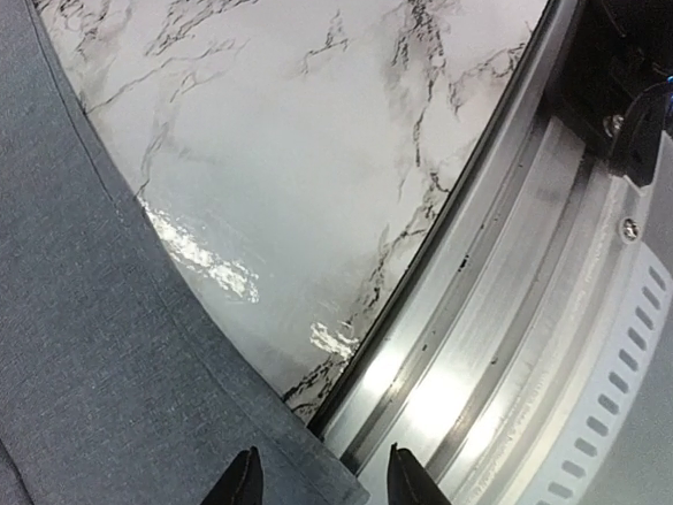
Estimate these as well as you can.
> So if I just push forward from here, do I pass within 4 cm of the grey cloth located at (121, 402)?
No
